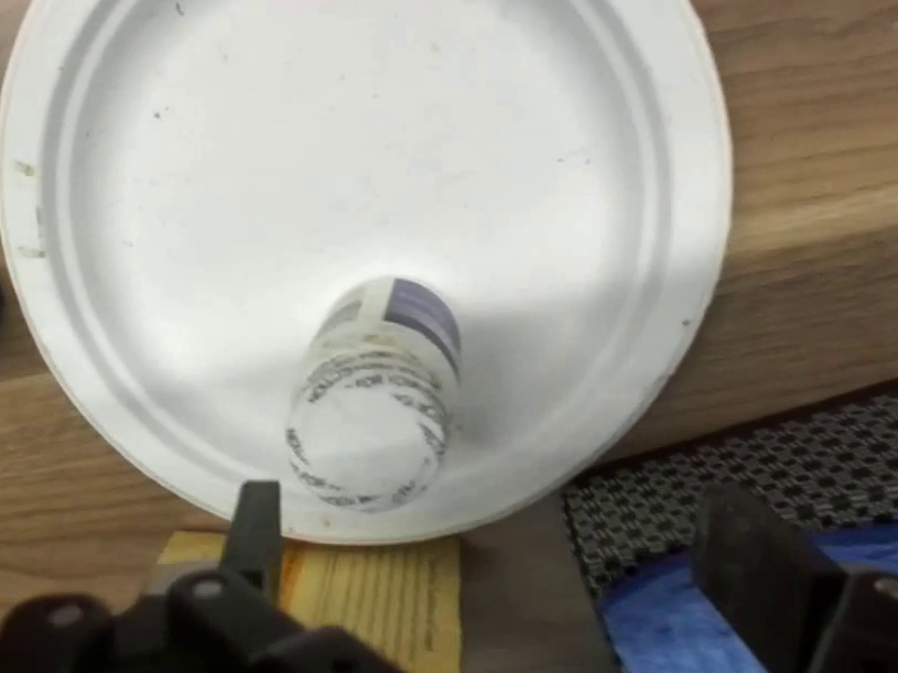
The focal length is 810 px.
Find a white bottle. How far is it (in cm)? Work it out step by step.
Position in the image: (372, 400)
Edges: (302, 376), (451, 411)
Size in pixels = sqrt((451 - 302)^2 + (411 - 376)^2) = 153 px
Real size ≈ 3.7 cm
Depth = focal length * real size / size in pixels = 810 * 3.7 / 153 = 19.6 cm
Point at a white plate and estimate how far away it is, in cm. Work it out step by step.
Position in the image: (270, 150)
Edges: (10, 271), (717, 271)
Size in pixels = 717 - 10 = 707 px
Real size ≈ 21.6 cm
Depth = focal length * real size / size in pixels = 810 * 21.6 / 707 = 24.7 cm
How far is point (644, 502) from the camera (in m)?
0.243
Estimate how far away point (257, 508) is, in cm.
14.2
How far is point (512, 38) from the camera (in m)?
0.231
